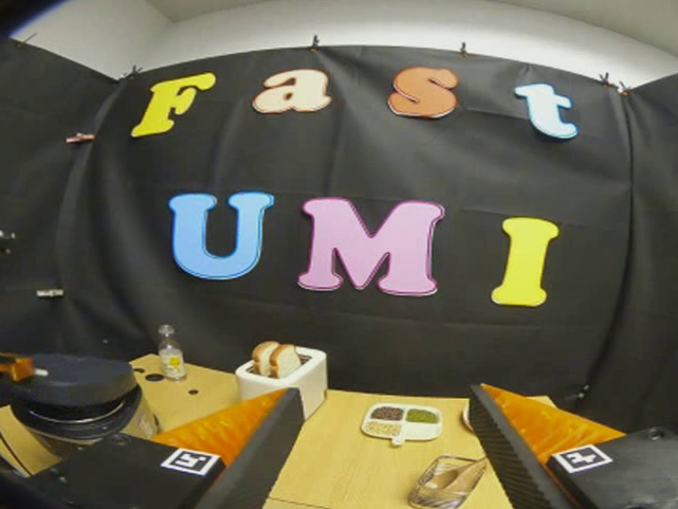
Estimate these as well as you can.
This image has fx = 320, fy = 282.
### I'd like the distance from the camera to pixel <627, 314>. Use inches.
I'd estimate 24.8 inches.

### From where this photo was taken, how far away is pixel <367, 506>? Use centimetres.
The depth is 31.5 centimetres.

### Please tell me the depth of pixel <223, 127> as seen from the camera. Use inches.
It's about 34.4 inches away.

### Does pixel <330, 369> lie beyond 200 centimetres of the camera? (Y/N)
N

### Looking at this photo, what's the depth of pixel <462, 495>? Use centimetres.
Around 28.1 centimetres.

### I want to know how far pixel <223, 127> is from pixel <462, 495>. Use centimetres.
Roughly 114.4 centimetres in a straight line.

